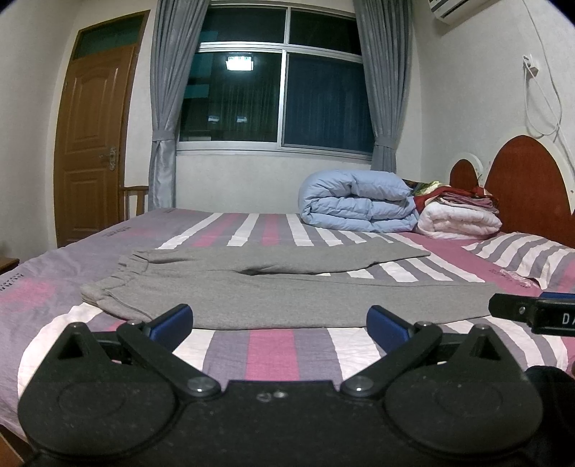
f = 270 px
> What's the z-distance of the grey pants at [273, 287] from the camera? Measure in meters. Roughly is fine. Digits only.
0.5
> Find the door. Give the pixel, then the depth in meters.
[95, 144], 1.7 meters
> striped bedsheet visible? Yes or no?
Yes
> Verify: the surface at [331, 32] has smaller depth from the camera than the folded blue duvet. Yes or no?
No
